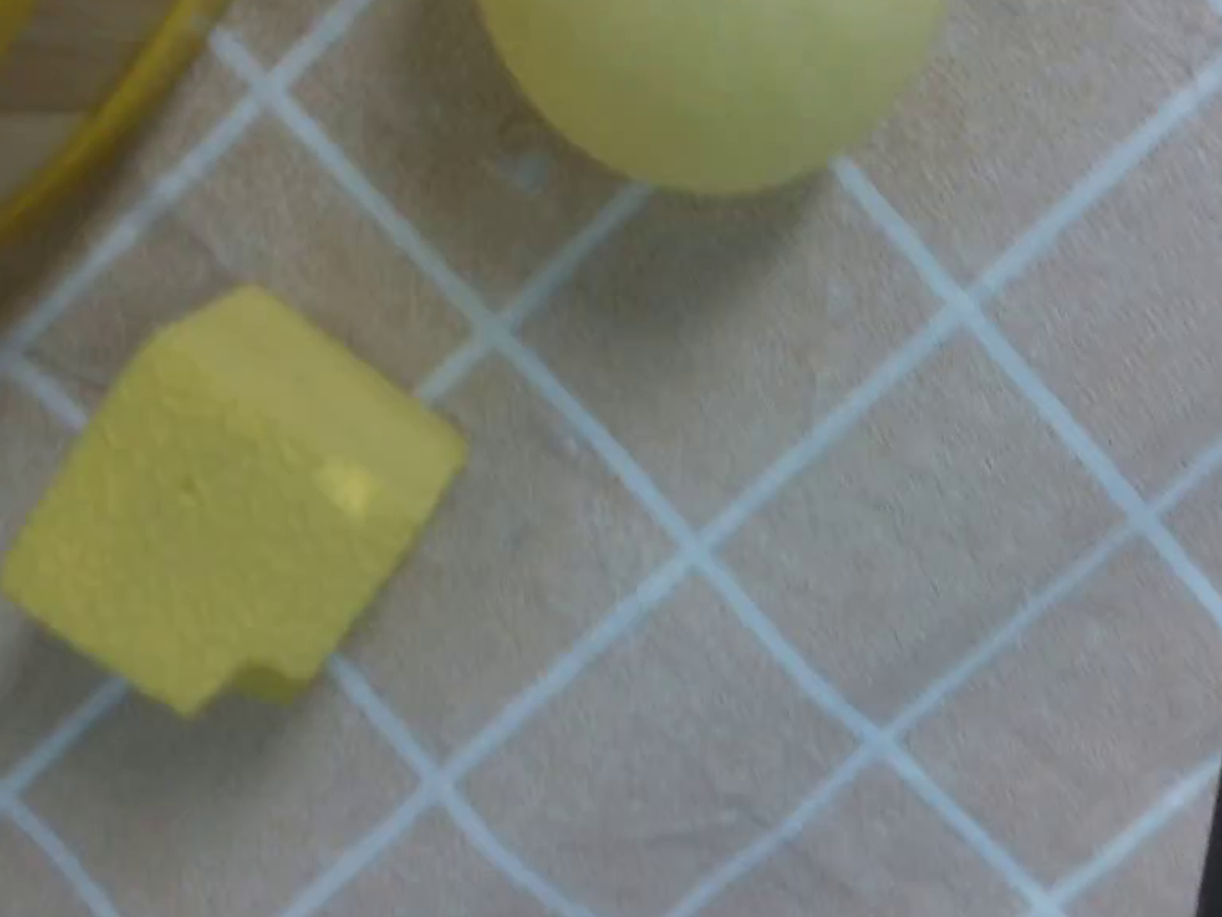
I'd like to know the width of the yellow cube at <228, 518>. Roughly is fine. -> ~4 centimetres
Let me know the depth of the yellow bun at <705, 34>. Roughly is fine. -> ~16 centimetres
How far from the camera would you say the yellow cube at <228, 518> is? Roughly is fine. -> ~16 centimetres
